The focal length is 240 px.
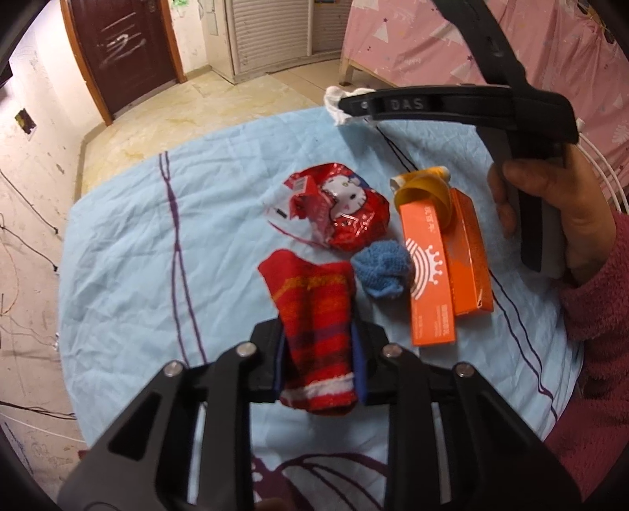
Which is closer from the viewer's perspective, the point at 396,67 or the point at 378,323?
the point at 378,323

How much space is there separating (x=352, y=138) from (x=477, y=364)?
0.214m

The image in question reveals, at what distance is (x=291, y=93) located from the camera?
1528 millimetres

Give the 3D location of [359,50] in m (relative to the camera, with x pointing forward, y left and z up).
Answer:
(1.268, -0.287, 1.392)

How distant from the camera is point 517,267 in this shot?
160mm

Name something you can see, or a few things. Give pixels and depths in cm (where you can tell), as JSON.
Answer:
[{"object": "small blue cloth wad", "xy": [383, 271], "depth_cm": 11.5}, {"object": "crumpled red foil wrapper", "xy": [346, 208], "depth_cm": 14.2}, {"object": "light-blue bedsheet", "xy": [130, 220], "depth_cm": 15.5}, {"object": "pink fleece sleeve", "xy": [594, 315]}, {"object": "red striped sock", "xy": [315, 315], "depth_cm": 9.7}]

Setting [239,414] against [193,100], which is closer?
[239,414]

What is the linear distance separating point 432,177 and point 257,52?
6.880 feet

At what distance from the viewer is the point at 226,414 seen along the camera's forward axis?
0.160 feet

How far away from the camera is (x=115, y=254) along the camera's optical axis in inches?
5.56

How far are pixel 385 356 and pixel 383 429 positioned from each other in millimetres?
77

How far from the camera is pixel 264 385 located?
0.065m

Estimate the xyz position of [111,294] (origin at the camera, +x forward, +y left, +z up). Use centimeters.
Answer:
(12.9, 15.4, -3.4)

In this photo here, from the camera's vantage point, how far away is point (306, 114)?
0.719 ft

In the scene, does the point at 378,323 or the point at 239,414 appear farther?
the point at 378,323

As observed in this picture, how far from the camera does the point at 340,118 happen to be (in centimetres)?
19.0

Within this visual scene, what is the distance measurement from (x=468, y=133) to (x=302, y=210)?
258mm

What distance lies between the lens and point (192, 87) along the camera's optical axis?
1.596m
